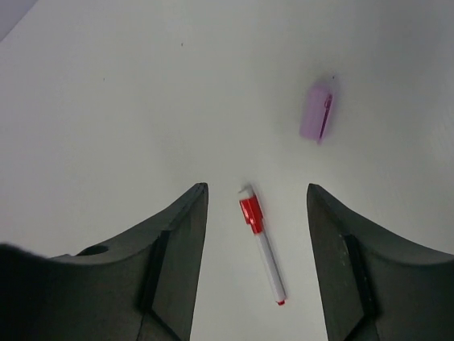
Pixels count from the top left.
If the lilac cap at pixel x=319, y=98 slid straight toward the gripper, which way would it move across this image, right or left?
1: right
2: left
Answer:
2
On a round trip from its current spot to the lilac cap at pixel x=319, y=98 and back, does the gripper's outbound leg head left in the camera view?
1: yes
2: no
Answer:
2
